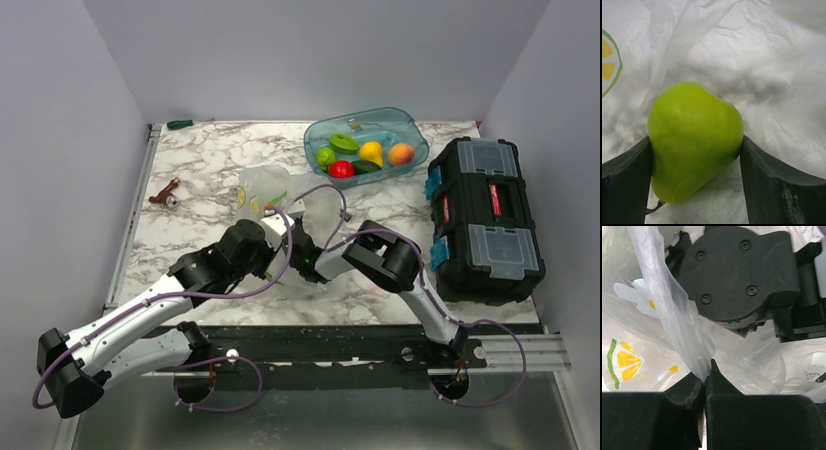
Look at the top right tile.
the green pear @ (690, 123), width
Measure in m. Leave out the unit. 0.060
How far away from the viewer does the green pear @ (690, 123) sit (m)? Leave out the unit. 0.119
